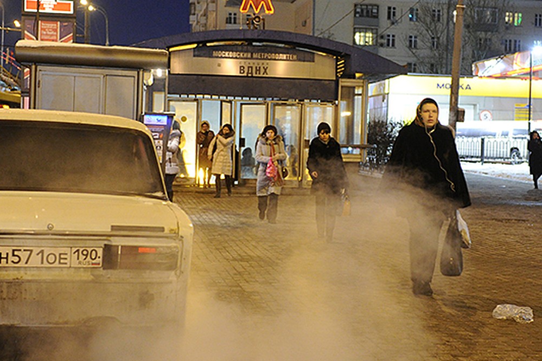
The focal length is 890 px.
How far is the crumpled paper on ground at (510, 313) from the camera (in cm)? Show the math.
Opposite edges: (492, 310), (533, 316)
True span ≈ 37.1 cm
Span in the image = √((533 − 492)² + (316 − 310)²) = 41 px
Distance = focal length × true span ÷ span in the image = 890 × 37.1 ÷ 41 = 805.3 cm
